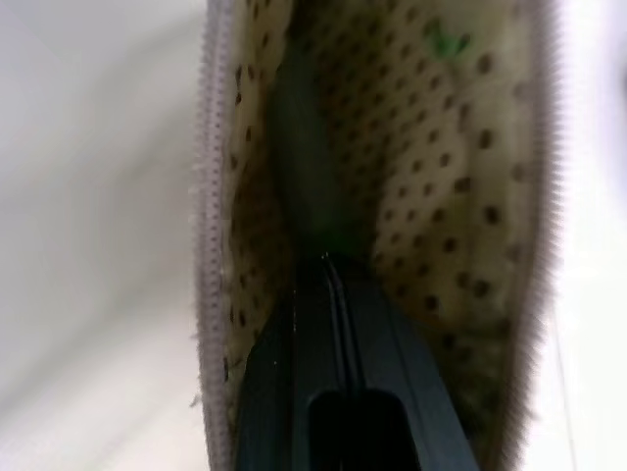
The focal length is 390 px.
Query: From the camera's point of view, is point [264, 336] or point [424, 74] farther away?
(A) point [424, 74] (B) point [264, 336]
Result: (A) point [424, 74]
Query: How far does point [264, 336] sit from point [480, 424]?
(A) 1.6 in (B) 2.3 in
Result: (A) 1.6 in
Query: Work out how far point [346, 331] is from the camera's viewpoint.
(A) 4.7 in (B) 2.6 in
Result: (B) 2.6 in
